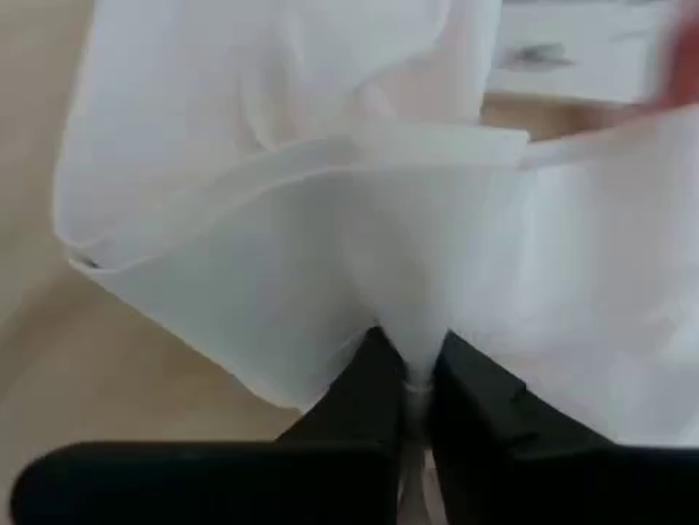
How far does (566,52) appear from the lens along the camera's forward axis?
14.6 centimetres

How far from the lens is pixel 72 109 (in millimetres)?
106

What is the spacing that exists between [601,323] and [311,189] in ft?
0.354

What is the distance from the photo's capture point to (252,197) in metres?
0.108

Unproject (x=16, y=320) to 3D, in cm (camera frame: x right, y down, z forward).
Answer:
(-7.3, 1.3, 10.4)

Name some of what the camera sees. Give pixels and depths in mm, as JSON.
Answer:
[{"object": "white cloth", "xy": [412, 335], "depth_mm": 94}]

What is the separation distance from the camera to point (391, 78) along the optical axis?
0.127 m

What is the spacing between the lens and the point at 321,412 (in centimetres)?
6.4

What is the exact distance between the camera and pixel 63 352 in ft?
0.350

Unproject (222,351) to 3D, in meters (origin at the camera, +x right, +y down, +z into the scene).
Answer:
(-0.030, 0.021, 0.110)

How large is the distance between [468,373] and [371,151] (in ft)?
0.192

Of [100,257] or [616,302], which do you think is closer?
[100,257]

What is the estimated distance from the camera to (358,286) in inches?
4.24

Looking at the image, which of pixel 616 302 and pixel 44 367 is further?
pixel 616 302

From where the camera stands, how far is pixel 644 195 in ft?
0.519
